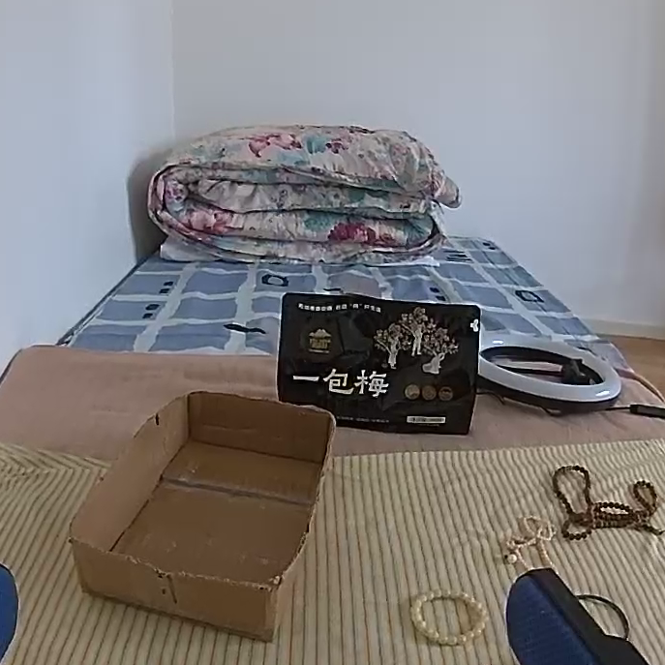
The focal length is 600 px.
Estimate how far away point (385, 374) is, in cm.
68.6
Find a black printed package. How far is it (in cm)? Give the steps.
Pixel: (379, 363)
Opposite edges: (279, 355), (476, 372)
Size in the image = √((476 - 279)² + (372 - 355)²) = 198 px
Real size ≈ 23.5 cm
Depth = focal length × real size / size in the image = 600 × 23.5 / 198 = 71.2 cm
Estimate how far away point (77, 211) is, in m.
1.052
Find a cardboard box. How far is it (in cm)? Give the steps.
Pixel: (196, 525)
Opposite edges: (103, 476), (308, 529)
Size in the image = √((308 - 103)² + (529 - 476)²) = 212 px
Real size ≈ 18.9 cm
Depth = focal length × real size / size in the image = 600 × 18.9 / 212 = 53.5 cm
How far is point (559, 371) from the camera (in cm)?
82.6
